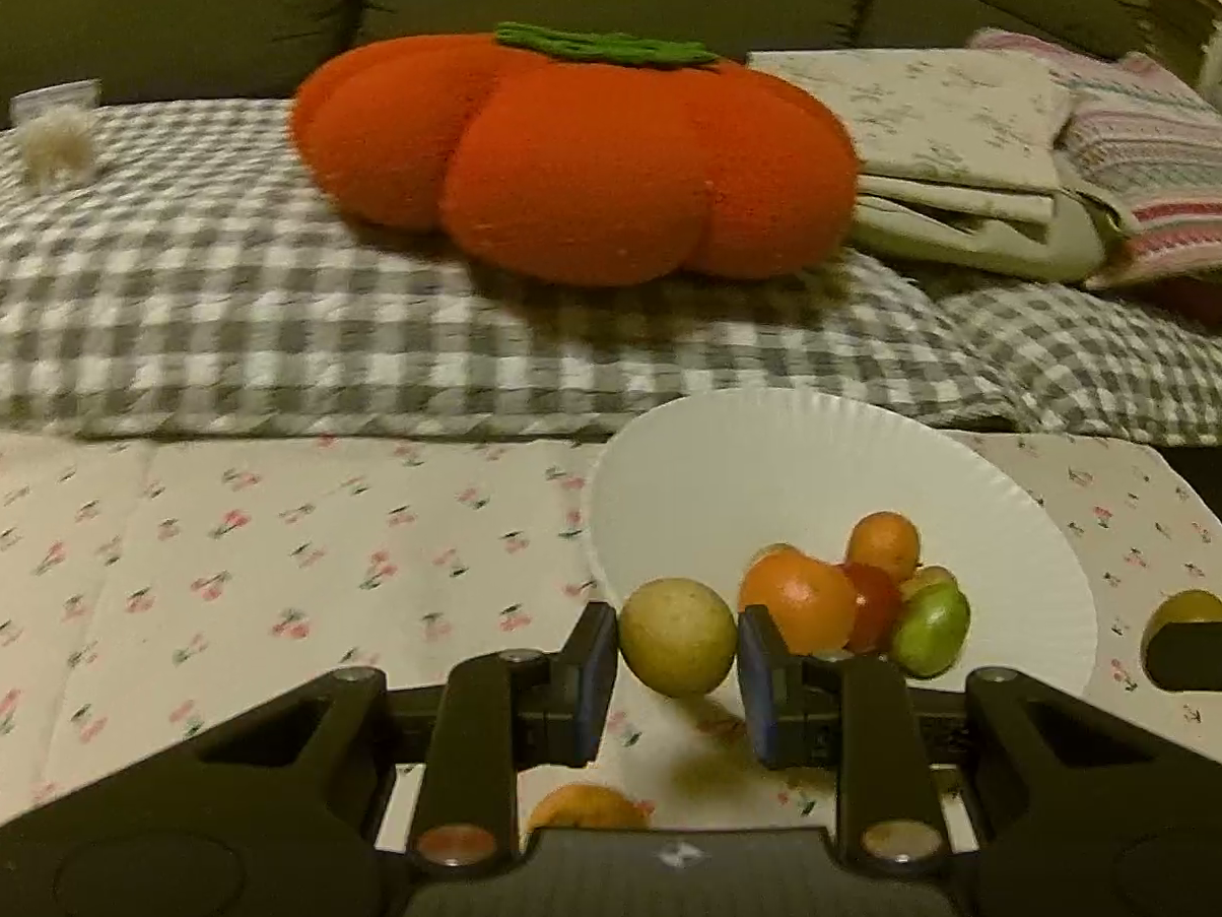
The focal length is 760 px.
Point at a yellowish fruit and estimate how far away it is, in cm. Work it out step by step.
Location: (676, 636)
Opposite edges: (677, 578), (677, 699)
Apparent size = 699 − 578 = 121 px
Physical size ≈ 2.6 cm
Distance from the camera = focal length × physical size / apparent size = 760 × 2.6 / 121 = 16.3 cm
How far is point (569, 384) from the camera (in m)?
0.36
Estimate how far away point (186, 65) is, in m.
0.63
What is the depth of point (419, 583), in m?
0.28
